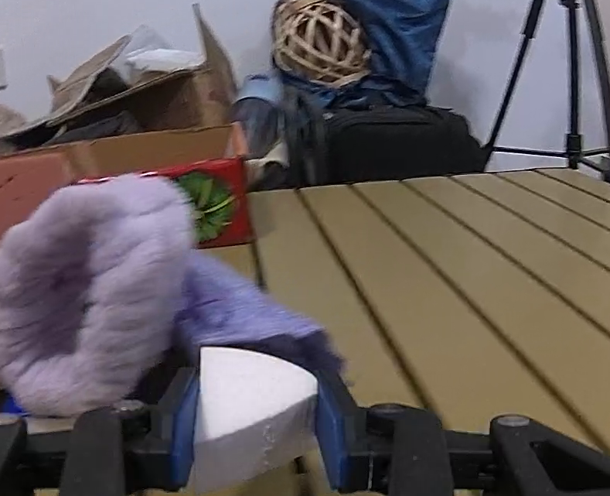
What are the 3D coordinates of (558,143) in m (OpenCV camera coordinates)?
(0.648, -0.262, 1.346)

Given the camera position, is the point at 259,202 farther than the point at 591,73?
No

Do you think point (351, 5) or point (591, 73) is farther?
point (591, 73)

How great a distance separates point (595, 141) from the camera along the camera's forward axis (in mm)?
1360

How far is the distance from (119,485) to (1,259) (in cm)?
15.4

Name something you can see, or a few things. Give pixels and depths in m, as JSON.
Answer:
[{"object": "white foam chunk", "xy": [248, 408], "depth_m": 0.129}, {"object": "slatted table", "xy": [526, 292], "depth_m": 0.350}]

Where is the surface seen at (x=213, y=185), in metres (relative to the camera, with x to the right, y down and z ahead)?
(-0.072, -0.050, 0.453)

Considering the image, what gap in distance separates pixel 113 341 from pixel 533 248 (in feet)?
1.131

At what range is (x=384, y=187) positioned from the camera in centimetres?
63.8

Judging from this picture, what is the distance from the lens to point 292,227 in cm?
52.0

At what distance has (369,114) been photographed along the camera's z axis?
90.6 centimetres

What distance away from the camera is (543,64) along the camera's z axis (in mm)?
1288

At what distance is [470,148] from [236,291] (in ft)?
2.411

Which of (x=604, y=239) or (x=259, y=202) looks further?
(x=259, y=202)

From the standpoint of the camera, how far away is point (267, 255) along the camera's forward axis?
1.475ft

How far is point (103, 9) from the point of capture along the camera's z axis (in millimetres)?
1108

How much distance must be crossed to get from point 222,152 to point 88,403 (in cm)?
51.1

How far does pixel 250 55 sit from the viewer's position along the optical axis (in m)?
1.190
